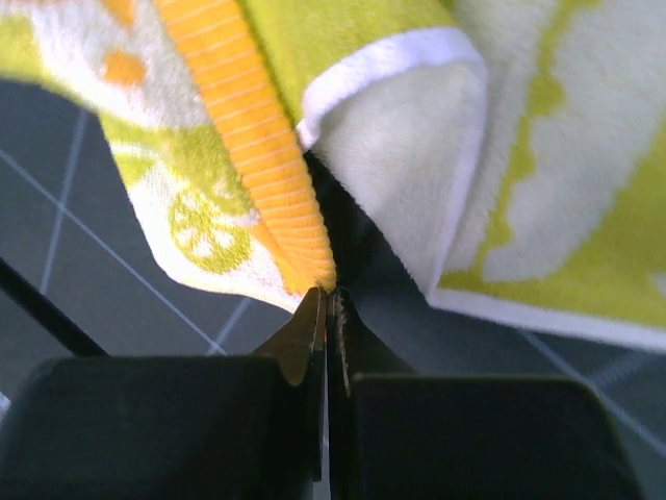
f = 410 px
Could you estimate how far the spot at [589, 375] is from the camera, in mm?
129
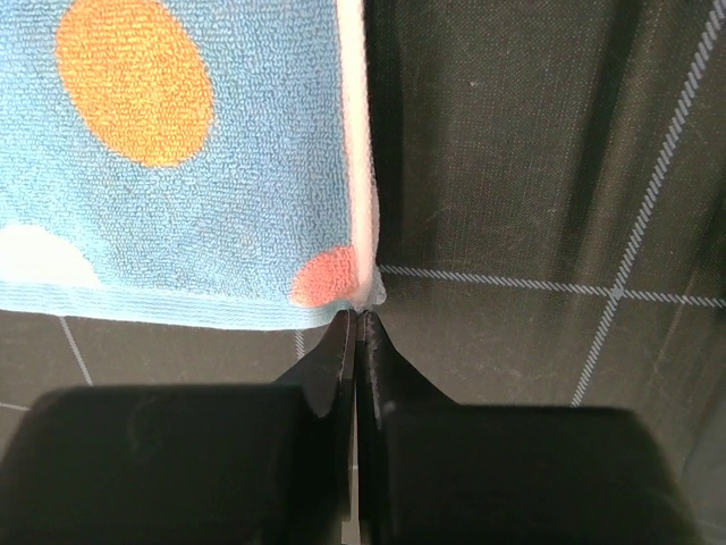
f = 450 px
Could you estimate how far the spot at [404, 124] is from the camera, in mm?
123
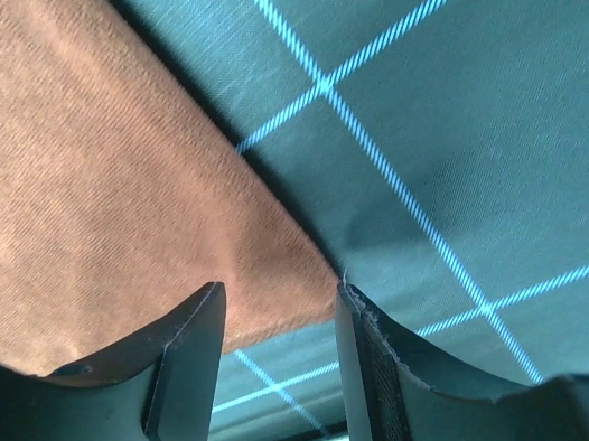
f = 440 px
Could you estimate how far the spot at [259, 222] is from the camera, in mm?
164
